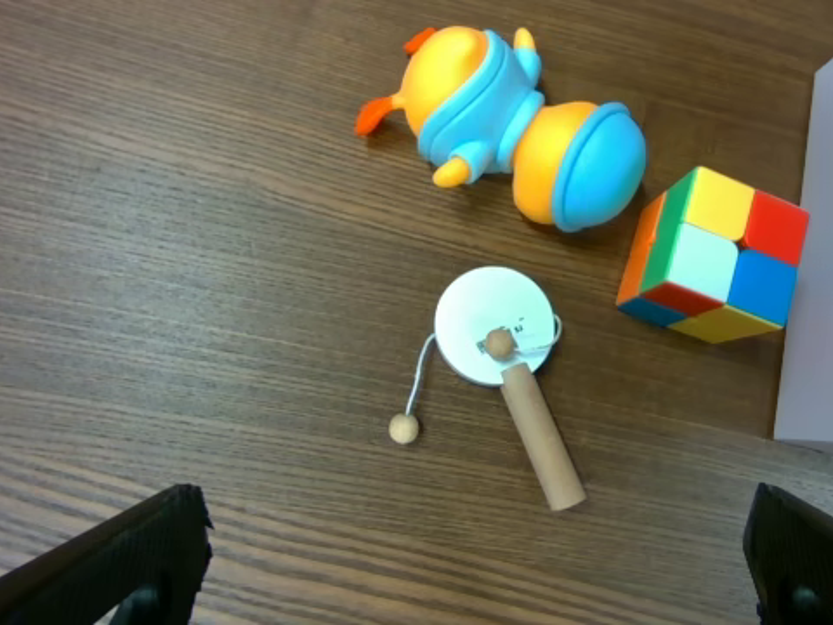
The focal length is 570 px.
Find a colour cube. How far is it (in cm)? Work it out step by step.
Position in the image: (708, 280)
Edges: (637, 231), (794, 283)
Span in the image = sqrt((794 - 637)**2 + (283 - 231)**2) = 165 px
True span ~ 6.5 cm
Distance = focal length * true span / span in the image = 570 * 6.5 / 165 = 22.5 cm
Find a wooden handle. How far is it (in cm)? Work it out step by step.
Position in the image: (561, 486)
Edges: (510, 367), (569, 506)
Span in the image = sqrt((569 - 510)**2 + (506 - 367)**2) = 151 px
True span ~ 5.8 cm
Distance = focal length * true span / span in the image = 570 * 5.8 / 151 = 21.9 cm
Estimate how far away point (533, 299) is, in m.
0.24
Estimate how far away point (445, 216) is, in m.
0.25
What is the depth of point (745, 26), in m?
0.29
